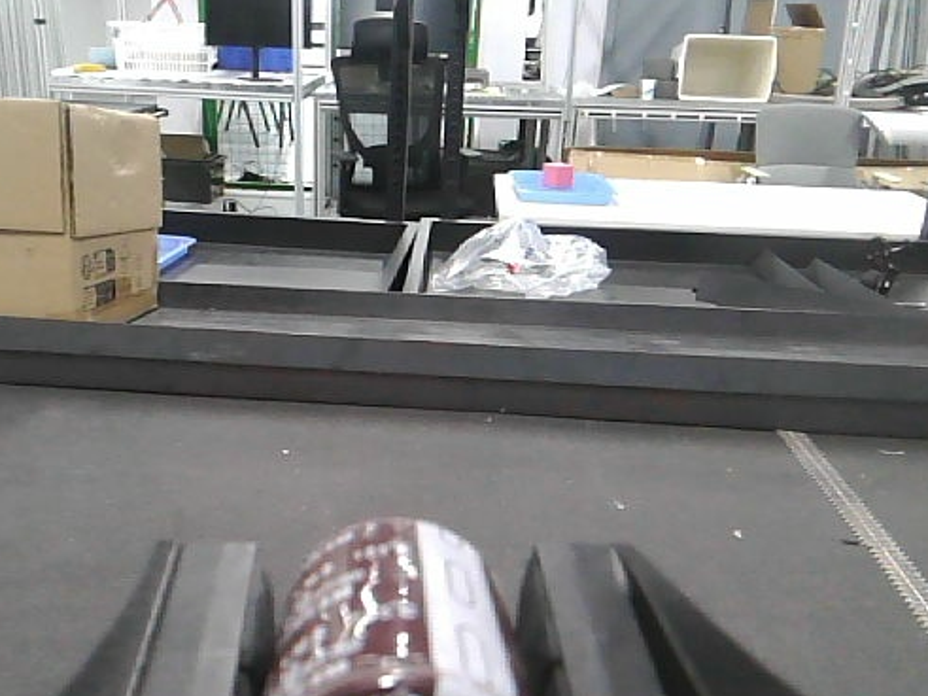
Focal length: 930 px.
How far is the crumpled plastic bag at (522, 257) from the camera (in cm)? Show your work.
True size ≈ 25.7 cm
Opposite edges: (452, 253), (606, 263)
Size in the image = √((606 - 452)² + (263 - 253)²) = 154 px
Distance = focal length · true size / size in the image = 930 · 25.7 / 154 = 155.2 cm
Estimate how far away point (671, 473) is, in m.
0.827
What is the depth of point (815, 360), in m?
0.885
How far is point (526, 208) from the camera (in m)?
1.932
